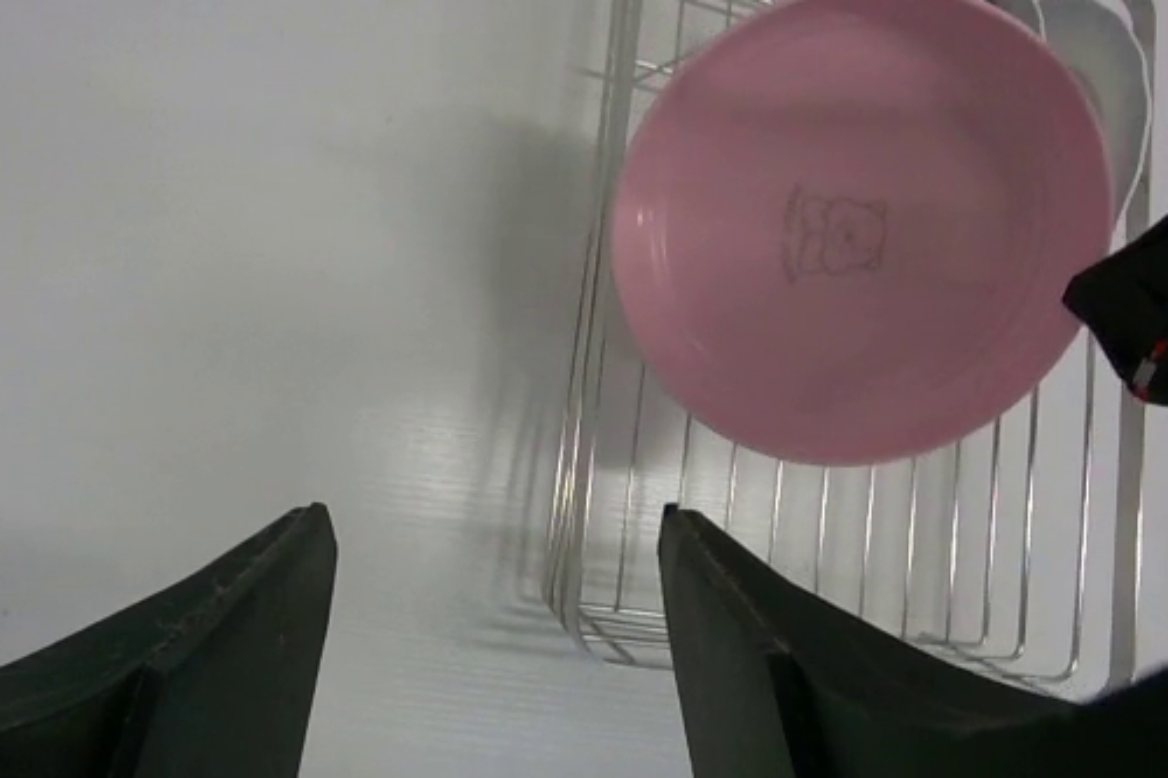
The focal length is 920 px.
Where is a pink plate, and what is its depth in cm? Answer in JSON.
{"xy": [865, 202], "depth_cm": 39.9}
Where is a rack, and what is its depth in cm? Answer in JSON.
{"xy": [989, 547], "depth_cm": 56.8}
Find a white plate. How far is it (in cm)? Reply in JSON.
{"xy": [1089, 33], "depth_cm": 42.8}
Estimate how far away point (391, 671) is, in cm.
45.7
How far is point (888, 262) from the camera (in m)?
0.409
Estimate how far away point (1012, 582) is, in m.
0.573
